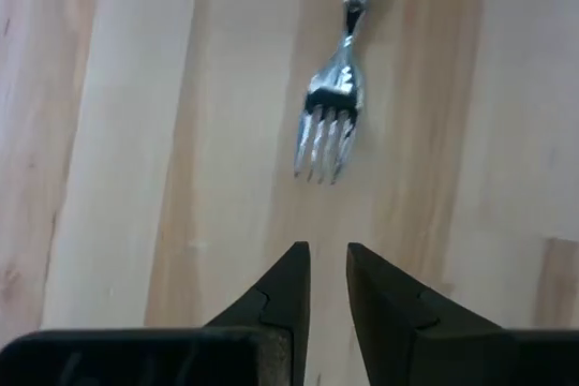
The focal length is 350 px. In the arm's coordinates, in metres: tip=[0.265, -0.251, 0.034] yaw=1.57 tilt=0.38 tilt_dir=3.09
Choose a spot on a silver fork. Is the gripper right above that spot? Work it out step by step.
Silver fork: pixel (332, 105)
Going straight down, the gripper lands at: (319, 243)
Gap right in the picture ≈ 0.006 m
Gap up in the picture ≈ 0.059 m
Picture right, in the arm's axes = (cos(yaw), sin(yaw)) = (cos(1.57), sin(1.57)) = (0.001, 1.000)
Picture up, in the arm's axes = (-sin(yaw), cos(yaw)) = (-1.000, 0.001)
Move = gap right × picture right + gap up × picture up = 0.006 × (0.001, 1.000) + 0.059 × (-1.000, 0.001) = (-0.059, 0.006) m
Target = tip + move = (0.265, -0.251) + (-0.059, 0.006) = (0.206, -0.245) m
Distance to move = √((-0.059)² + 0.006²) = 0.059 m
Lined up (within 0.02 m)? 0.059 ≥ 0.02, so no
